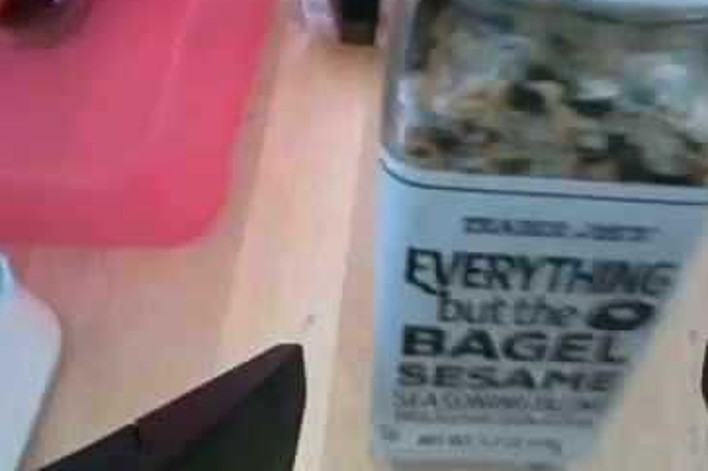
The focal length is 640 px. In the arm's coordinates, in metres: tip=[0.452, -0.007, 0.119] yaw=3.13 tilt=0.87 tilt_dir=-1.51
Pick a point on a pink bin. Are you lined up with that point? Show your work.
Pink bin: at (77, 129)
Going straight down, the gripper lands at: (499, 360)
Error right in the picture ≈ -0.196 m
Error up in the picture ≈ 0.162 m
Picture right, in the arm's axes = (cos(yaw), sin(yaw)) = (cos(3.13), sin(3.13)) = (-1.000, 0.012)
Picture up, in the arm's axes = (-sin(yaw), cos(yaw)) = (-0.012, -1.000)
Move = error right * picture right + error up * picture up = -0.196 * (-1.000, 0.012) + 0.162 * (-0.012, -1.000) = (0.194, -0.164) m
Goal = tip + move = (0.452, -0.007) + (0.194, -0.164) = (0.646, -0.171) m
Length of the move = sqrt(0.194^2 + (-0.164)^2) = 0.254 m
Lined up (within 0.02 m)? 0.254 >= 0.02, so no
